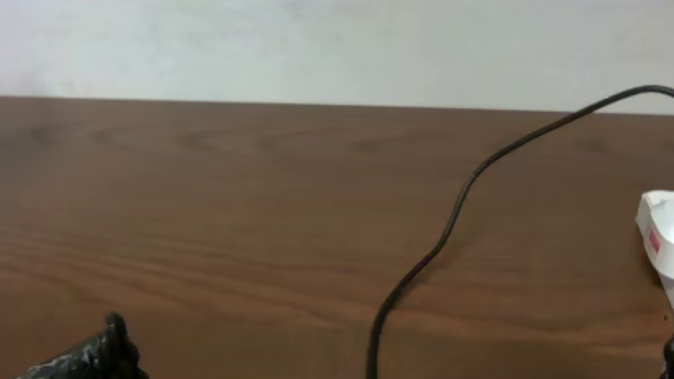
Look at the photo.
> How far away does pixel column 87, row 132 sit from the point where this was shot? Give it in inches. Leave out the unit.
25.5
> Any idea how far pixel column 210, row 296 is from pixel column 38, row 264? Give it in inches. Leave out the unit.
6.0
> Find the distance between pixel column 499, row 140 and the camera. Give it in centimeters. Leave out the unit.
52.4
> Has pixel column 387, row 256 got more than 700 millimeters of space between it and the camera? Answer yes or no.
No.
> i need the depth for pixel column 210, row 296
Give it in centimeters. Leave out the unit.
37.6
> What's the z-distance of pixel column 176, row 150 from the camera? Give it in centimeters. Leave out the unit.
58.4
